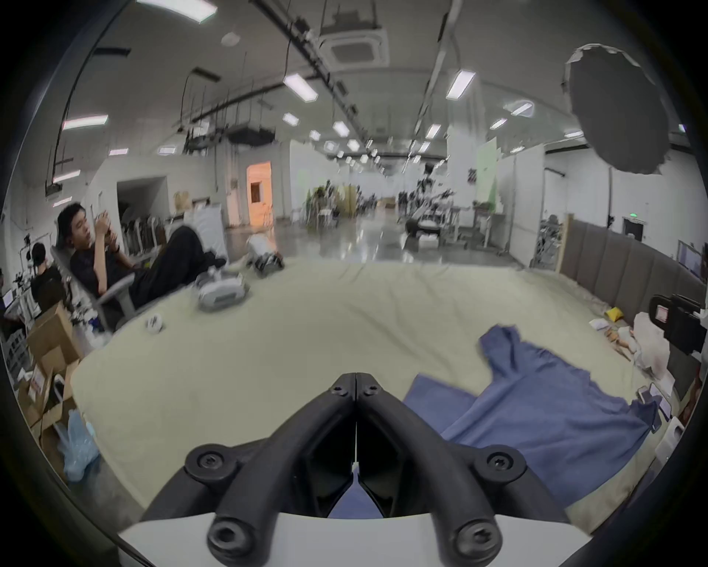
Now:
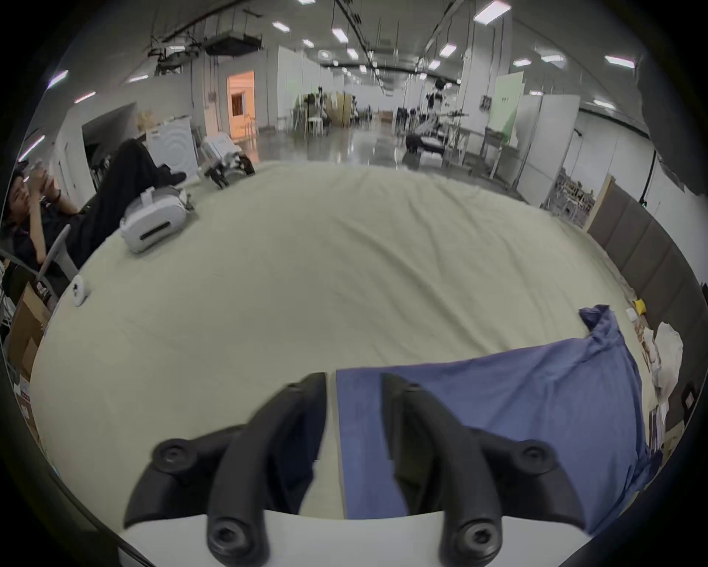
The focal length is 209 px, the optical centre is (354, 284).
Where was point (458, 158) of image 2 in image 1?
[454, 235]
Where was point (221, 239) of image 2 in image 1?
[272, 309]
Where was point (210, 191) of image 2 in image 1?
[253, 277]
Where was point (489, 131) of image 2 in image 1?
[476, 204]
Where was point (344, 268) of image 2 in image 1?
[344, 325]
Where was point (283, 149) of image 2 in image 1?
[298, 240]
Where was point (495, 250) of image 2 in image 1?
[444, 308]
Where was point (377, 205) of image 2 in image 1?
[366, 290]
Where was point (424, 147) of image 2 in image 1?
[422, 230]
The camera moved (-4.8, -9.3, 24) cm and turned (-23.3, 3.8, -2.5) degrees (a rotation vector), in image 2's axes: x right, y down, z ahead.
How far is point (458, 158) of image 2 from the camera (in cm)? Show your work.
Same point in image 1: (454, 235)
Lens distortion: too large to triangulate
Depth ≈ 293.7 cm
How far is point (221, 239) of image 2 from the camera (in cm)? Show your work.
Same point in image 1: (272, 309)
Lens distortion: too large to triangulate
Depth ≈ 31.5 cm
